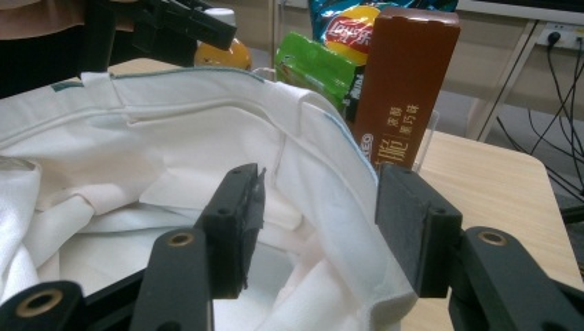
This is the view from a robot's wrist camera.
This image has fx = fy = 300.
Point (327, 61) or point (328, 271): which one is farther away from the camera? It's point (327, 61).
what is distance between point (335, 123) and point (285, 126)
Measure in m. My estimate is 0.046m.
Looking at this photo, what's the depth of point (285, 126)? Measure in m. 0.191m, roughly.
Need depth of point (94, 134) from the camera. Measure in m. I'd estimate 0.272m.
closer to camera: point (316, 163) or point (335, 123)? Point (335, 123) is nearer the lens.
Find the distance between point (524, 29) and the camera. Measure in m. Maybe 1.201m.
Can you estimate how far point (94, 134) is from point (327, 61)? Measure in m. Roughly 0.219m.
